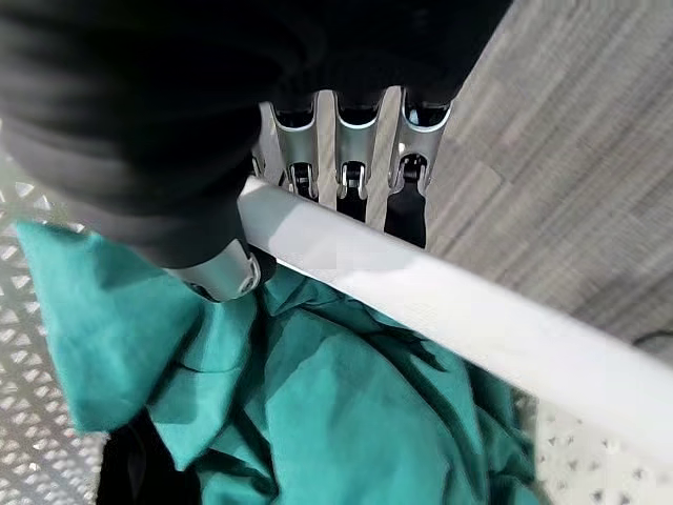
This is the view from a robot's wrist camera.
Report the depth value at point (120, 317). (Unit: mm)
It's 117 millimetres away.
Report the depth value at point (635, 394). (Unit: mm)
It's 81 millimetres away.
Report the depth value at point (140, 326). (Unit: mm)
It's 119 millimetres away.
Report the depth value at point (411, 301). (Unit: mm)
It's 95 millimetres away.
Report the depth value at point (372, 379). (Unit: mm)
It's 134 millimetres away.
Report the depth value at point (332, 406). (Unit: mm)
It's 129 millimetres away.
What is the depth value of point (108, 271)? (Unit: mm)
Close to 113 millimetres.
